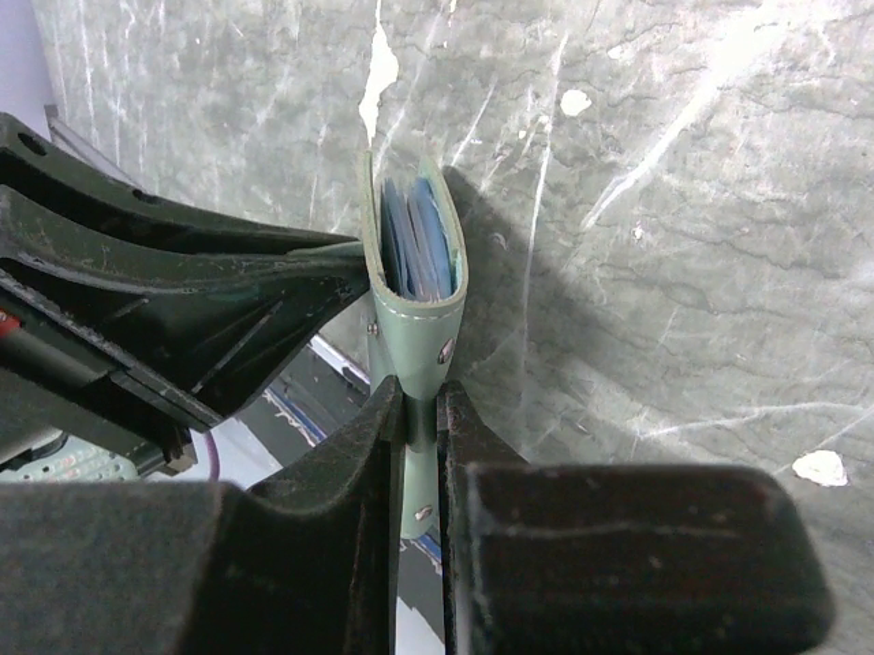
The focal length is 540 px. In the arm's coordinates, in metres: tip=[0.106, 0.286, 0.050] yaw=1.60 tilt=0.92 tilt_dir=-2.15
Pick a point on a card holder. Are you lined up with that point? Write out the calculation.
Card holder: at (411, 225)
Spot straight below the gripper: (527, 342)
Gap right in the picture ≈ -0.016 m
Gap up in the picture ≈ 0.040 m
Picture right, in the arm's axes = (cos(yaw), sin(yaw)) = (cos(1.60), sin(1.60)) = (-0.029, 1.000)
Picture up, in the arm's axes = (-sin(yaw), cos(yaw)) = (-1.000, -0.029)
Move = gap right × picture right + gap up × picture up = -0.016 × (-0.029, 1.000) + 0.040 × (-1.000, -0.029) = (-0.040, -0.017) m
Goal = tip + move = (0.106, 0.286) + (-0.040, -0.017) = (0.066, 0.269) m
Length of the move = √((-0.040)² + (-0.017)²) = 0.043 m
Lined up (within 0.02 m)? 0.043 ≥ 0.02, so no
